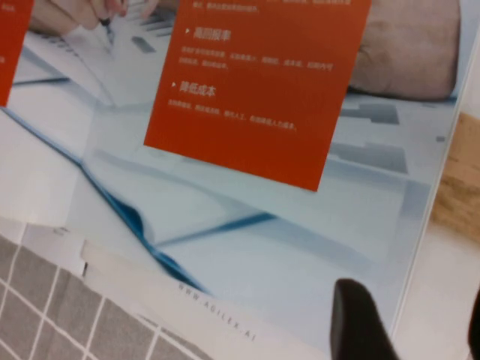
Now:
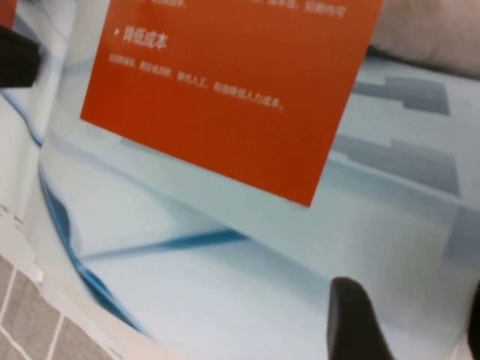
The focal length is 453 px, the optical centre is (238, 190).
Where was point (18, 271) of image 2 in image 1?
[61, 269]
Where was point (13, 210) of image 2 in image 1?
[58, 218]
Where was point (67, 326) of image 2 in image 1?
[108, 306]
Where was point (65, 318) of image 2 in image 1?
[106, 299]
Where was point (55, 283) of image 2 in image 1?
[99, 273]
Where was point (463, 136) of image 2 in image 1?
[408, 139]
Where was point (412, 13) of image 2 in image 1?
[372, 61]
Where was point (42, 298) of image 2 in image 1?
[85, 288]
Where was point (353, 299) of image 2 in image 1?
on the gripper
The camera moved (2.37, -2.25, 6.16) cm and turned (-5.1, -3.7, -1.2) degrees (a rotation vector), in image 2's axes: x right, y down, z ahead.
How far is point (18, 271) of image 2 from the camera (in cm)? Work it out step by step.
Match in image 1: (61, 269)
Lens distortion: small
Corrected for the turn = (61, 269) rotated by (5.1, 3.7, 1.2) degrees = (95, 223)
Disparity in x = 95 - 18 = 77 px
Pixels from centre = 95 - 238 = -143 px
Depth = (focal length × move right - pixels from centre × move ahead) / disparity = (453 × 2.37 - (-143) × 6.16) / 77 = (1073.61 - (-880.88)) / 77 = 1954.49 / 77 = 25.4 cm
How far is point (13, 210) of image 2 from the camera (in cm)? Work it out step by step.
Match in image 1: (58, 218)
Lens distortion: small
Corrected for the turn = (58, 218) rotated by (5.1, 3.7, 1.2) degrees = (91, 174)
Disparity in x = 91 - 13 = 78 px
Pixels from centre = 91 - 238 = -147 px
Depth = (focal length × move right - pixels from centre × move ahead) / disparity = (453 × 2.37 - (-147) × 6.16) / 78 = (1073.61 - (-905.52)) / 78 = 1979.13 / 78 = 25.4 cm
